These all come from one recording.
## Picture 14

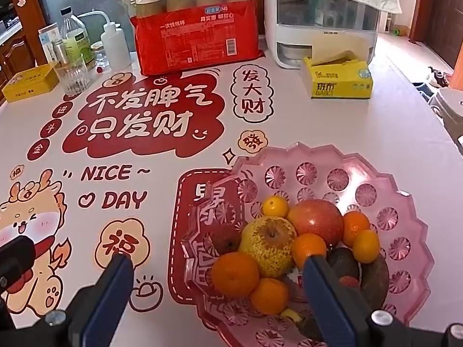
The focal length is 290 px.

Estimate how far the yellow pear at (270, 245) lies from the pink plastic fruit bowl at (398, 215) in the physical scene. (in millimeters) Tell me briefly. About 170 mm apart.
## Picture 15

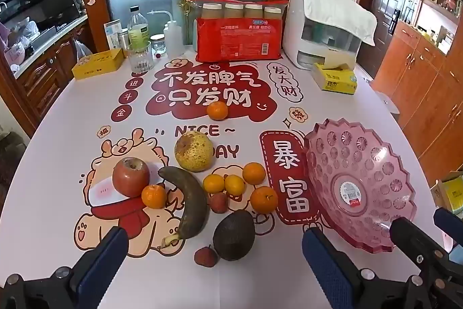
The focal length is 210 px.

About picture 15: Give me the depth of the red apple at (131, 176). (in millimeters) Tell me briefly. 315 mm.
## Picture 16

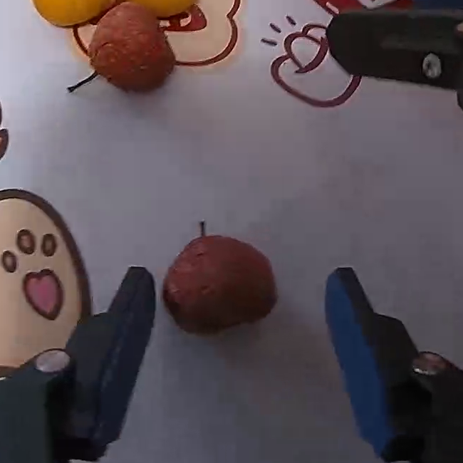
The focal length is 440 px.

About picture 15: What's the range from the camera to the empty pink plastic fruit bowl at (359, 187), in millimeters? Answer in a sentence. It's 353 mm away.
